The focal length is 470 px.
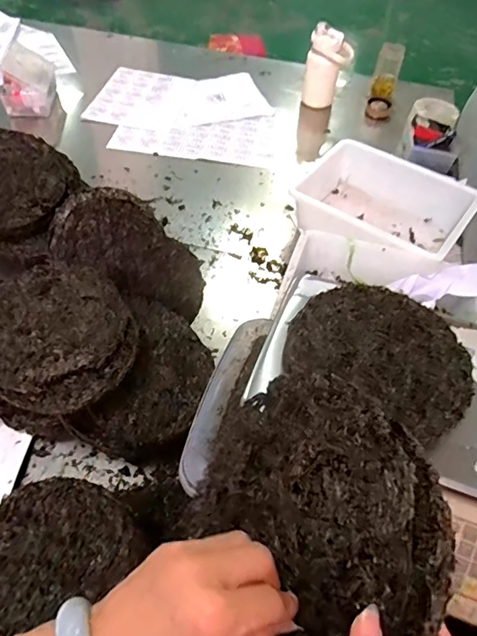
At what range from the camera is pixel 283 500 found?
0.327 m

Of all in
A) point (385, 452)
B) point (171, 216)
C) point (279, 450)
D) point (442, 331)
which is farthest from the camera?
point (171, 216)

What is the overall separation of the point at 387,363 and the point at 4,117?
4.895 feet

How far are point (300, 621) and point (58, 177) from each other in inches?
33.77

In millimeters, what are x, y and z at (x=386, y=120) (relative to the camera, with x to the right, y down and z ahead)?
(463, -616, 1465)

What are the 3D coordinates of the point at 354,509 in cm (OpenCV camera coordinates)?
(7.1, 11.8, 28.9)

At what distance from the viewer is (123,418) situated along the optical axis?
2.149 ft

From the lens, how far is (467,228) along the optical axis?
103.5 centimetres

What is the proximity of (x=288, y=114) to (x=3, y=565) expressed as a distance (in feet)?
4.658

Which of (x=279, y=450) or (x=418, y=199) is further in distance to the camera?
(x=418, y=199)

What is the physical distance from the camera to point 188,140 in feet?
4.442

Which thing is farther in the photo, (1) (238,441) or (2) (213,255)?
(2) (213,255)

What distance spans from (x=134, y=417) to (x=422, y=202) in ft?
2.897

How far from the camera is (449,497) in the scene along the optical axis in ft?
1.613

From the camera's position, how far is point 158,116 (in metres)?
1.438

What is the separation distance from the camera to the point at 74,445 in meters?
0.771

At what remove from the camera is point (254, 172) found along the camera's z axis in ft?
4.171

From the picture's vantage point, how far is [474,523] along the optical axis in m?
0.485

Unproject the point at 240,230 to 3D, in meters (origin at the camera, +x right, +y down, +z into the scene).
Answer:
(0.006, -0.210, 1.124)

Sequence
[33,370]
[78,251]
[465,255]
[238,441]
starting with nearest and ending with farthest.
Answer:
[238,441] → [33,370] → [78,251] → [465,255]

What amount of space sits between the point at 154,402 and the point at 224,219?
1.952 feet

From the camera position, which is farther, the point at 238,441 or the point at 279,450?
the point at 238,441

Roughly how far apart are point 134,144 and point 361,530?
4.184 feet
